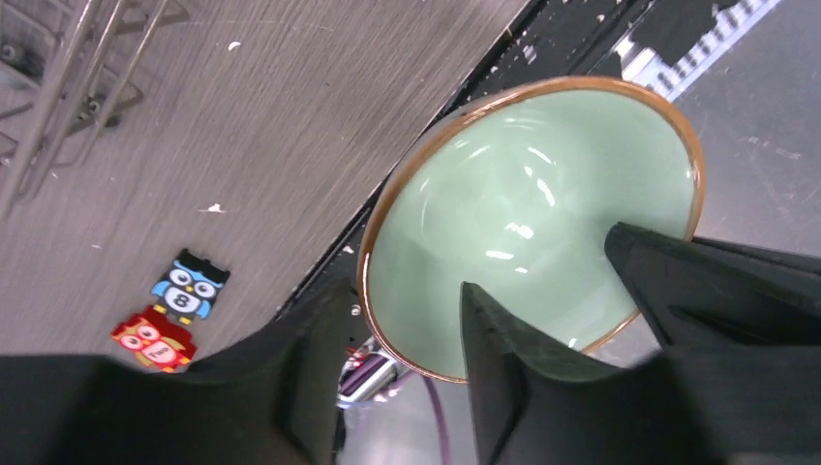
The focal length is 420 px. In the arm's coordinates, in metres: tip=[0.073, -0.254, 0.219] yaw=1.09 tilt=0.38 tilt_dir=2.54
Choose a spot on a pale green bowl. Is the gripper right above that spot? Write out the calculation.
Pale green bowl: pixel (562, 159)
Spot straight below the gripper: (403, 281)
Offset right in the picture ≈ 0.058 m
Offset up in the picture ≈ 0.039 m
Picture right, in the arm's axes = (cos(yaw), sin(yaw)) = (cos(1.09), sin(1.09)) = (0.462, 0.887)
Picture up, in the arm's axes = (-sin(yaw), cos(yaw)) = (-0.887, 0.462)
Move = offset right × picture right + offset up × picture up = 0.058 × (0.462, 0.887) + 0.039 × (-0.887, 0.462) = (-0.008, 0.069) m
Target = tip + move = (0.073, -0.254) + (-0.008, 0.069) = (0.065, -0.185) m
Distance to move = √((-0.008)² + 0.069²) = 0.069 m
Lined up (within 0.02 m)? 0.069 ≥ 0.02, so no
